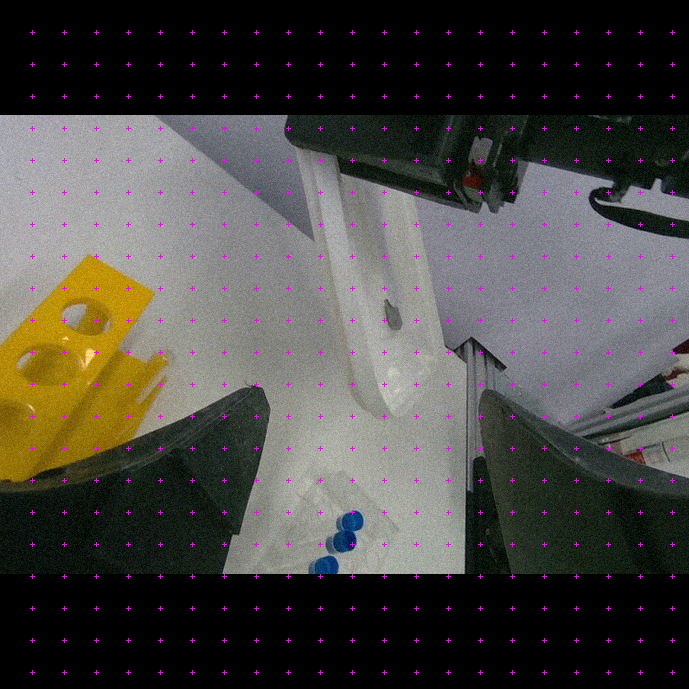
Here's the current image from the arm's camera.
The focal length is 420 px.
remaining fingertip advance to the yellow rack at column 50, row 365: 3.4 cm
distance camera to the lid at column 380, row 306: 27.9 cm
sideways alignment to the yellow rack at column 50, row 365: 15.5 cm to the left
